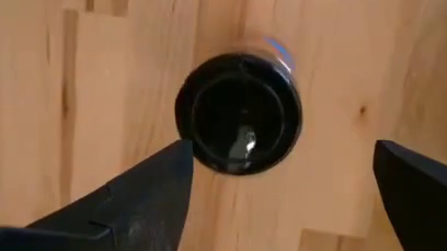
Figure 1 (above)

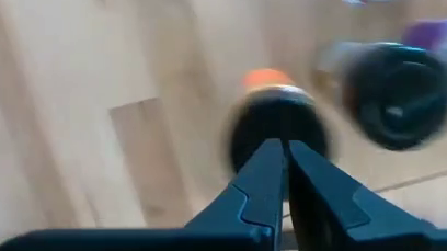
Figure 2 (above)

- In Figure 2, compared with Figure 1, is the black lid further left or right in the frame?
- Right
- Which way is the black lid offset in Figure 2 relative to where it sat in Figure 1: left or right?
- Right
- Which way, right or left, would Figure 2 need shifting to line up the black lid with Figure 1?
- Left
